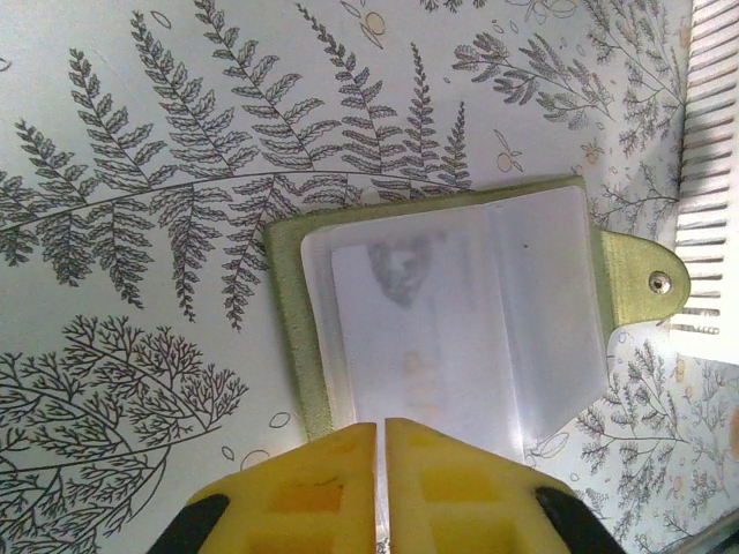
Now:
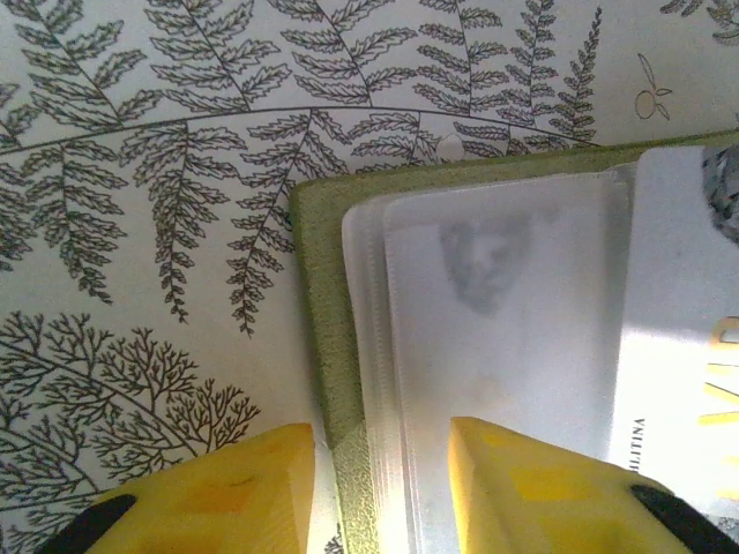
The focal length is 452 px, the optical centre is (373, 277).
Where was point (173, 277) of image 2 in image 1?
[185, 289]
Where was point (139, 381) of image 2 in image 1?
[161, 365]
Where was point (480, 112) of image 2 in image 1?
[388, 171]
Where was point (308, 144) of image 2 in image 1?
[273, 197]
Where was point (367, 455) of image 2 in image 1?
[330, 419]
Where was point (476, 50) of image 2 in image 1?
[381, 131]
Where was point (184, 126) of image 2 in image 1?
[191, 187]
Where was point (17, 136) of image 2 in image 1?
[85, 197]
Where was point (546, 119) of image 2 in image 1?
[435, 174]
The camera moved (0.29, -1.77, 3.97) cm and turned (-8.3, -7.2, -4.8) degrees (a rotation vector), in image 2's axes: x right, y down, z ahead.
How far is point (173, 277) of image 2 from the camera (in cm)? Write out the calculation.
Same point in image 1: (185, 289)
Lens distortion: small
Without the rotation = (185, 289) rotated by (8.3, 7.2, 4.8) degrees = (250, 211)
Shift in x = 250 − 173 = 77 px
Pixels from centre = 250 − 373 = -123 px
Depth = (focal length × move right − pixels from centre × move ahead) / shift = (452 × 0.29 − (-123) × 3.97) / 77 = (131.08 − (-488.31)) / 77 = 619.39 / 77 = 8.0 cm
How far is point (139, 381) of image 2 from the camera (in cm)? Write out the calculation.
Same point in image 1: (161, 365)
Lens distortion: small
Without the rotation = (161, 365) rotated by (8.3, 7.2, 4.8) degrees = (226, 281)
Shift in y = 281 − 381 = -100 px
Pixels from centre = 281 − 277 = 4 px
Depth = (focal length × move down − pixels from centre × move ahead) / shift = (452 × (-1.77) − 4 × 3.97) / (-100) = (-800.04 − 15.88) / (-100) = -815.92 / (-100) = 8.2 cm
